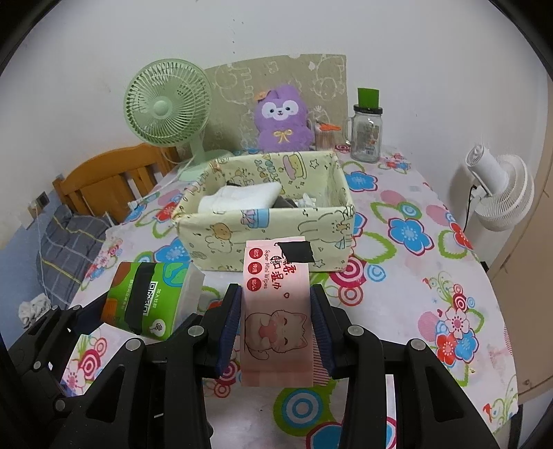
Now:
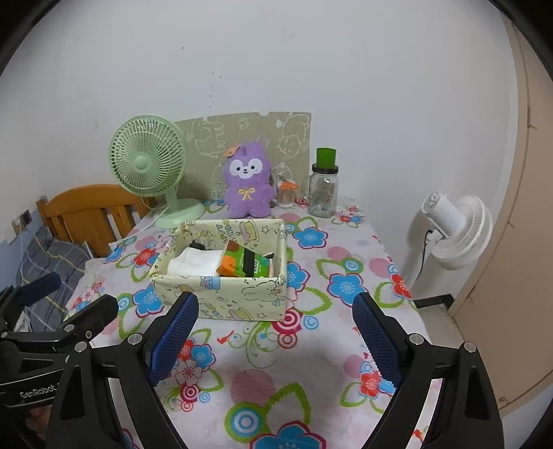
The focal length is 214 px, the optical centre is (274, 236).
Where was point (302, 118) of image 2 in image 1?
[337, 60]
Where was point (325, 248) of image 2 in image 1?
[378, 192]
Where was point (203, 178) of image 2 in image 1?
[231, 127]
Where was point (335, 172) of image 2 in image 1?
[380, 112]
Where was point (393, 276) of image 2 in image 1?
[452, 225]
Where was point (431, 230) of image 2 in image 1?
[475, 186]
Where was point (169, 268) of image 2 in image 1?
[199, 207]
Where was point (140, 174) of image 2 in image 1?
[160, 120]
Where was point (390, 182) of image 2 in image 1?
[431, 132]
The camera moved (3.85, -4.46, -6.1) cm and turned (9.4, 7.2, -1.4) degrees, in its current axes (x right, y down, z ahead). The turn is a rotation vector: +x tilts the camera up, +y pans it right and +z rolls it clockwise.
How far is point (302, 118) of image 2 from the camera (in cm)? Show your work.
Match in image 1: (337, 60)
Lens distortion: too large to triangulate
Estimated depth ~ 55.9 cm
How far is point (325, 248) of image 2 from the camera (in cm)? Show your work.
Match in image 1: (378, 192)
Lens distortion: too large to triangulate
Estimated depth ~ 46.4 cm
